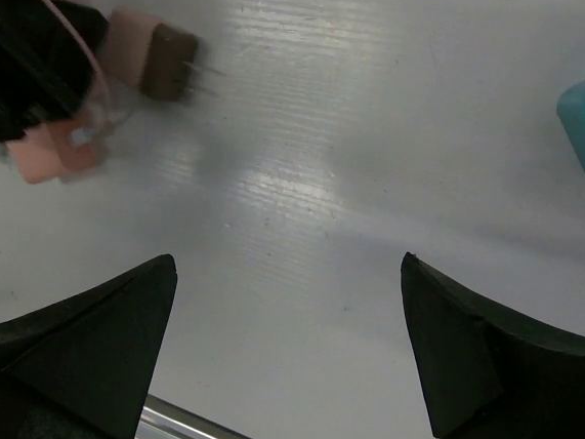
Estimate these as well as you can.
- the surface at (314, 11) camera range: 21.2 centimetres
- farther from lens, the surface at (484, 333) or the surface at (338, 397): the surface at (338, 397)
- the surface at (369, 173) depth from viewpoint: 22.6 centimetres
- camera-to-surface at (506, 92) distance: 19.2 centimetres
- distance from camera to the surface at (374, 312): 24.9 centimetres
- the surface at (316, 10) depth estimate: 21.1 centimetres
- point-to-point distance the surface at (338, 397)–the surface at (484, 333): 22.2 centimetres
- distance between the surface at (374, 312) and the surface at (316, 10): 17.6 centimetres
